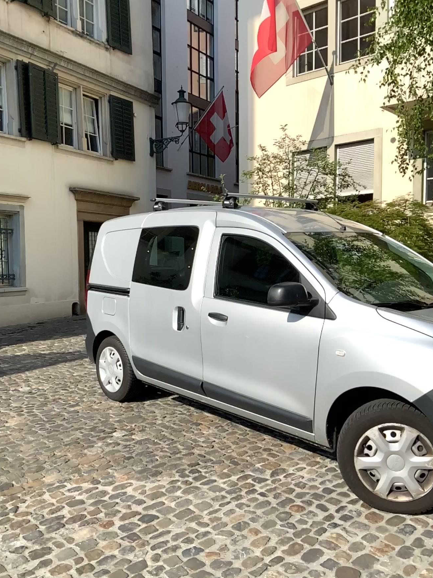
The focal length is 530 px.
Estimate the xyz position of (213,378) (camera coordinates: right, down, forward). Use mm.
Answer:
(-22, 637, 3765)

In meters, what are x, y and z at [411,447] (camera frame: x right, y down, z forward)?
(1.01, 0.82, 2.72)

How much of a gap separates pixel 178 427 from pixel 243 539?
1612mm

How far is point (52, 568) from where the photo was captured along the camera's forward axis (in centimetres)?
236

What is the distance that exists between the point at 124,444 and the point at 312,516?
61.2 inches

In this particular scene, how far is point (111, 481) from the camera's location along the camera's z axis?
319 cm

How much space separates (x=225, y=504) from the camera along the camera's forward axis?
2.89 m

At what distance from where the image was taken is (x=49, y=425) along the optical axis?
4.19 meters

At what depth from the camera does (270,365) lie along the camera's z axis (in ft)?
11.0

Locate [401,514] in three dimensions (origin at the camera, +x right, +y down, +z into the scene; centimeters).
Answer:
(97, 118, 275)

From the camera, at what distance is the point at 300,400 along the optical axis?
3179mm

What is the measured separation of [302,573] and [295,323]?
1.38 m

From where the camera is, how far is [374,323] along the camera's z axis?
2.86m

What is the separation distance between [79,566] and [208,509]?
74 centimetres

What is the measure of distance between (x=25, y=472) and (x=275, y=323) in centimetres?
184

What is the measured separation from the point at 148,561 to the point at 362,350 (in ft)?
4.88

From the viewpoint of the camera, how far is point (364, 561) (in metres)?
2.35

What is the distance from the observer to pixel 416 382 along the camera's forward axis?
2590mm
